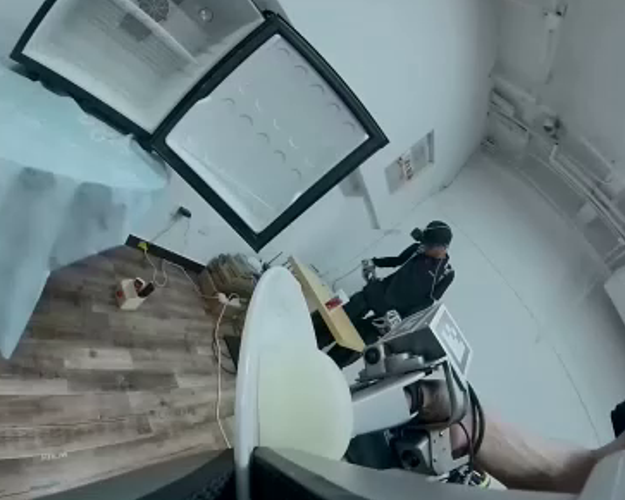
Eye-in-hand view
the surface at (400, 287) further than 3.2 m from cam
no
If I'm looking through this camera, how far away is the surface at (362, 483) (meters)? A rough figure will do. Number only.
0.06
What distance separates the surface at (417, 407) from the camera (meters)? A rough figure will do. Number only.
0.20
The surface at (274, 478) or the surface at (49, 290), farther from camera?
surface at (49, 290)
From where this photo was taken, how far away is the surface at (150, 90) (meters)? A rough figure will do. Number only.
0.68
how far apart the surface at (49, 290) and the surface at (400, 287)
I need it in meters. A rough figure will do. Number only.
1.92
The surface at (90, 293) is less than 1.5 m from camera, true?
yes
